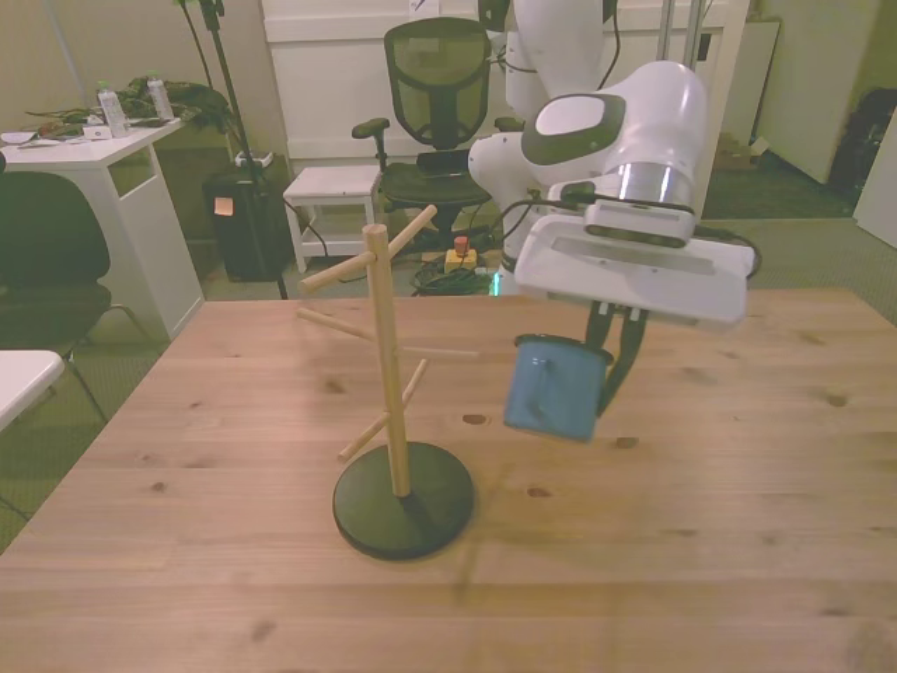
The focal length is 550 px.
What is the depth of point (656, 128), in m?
0.503
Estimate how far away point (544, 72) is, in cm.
69.6
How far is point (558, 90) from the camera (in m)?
0.698
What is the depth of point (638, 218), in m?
0.493
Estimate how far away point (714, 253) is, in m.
0.479
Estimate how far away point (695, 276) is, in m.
0.476
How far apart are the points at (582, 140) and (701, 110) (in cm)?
11.2
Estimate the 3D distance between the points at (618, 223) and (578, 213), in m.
0.038
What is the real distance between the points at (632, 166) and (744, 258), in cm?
12.6
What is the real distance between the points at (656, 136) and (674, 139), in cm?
1.6
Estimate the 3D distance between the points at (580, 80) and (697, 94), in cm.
20.4
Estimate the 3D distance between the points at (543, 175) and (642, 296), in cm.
17.2
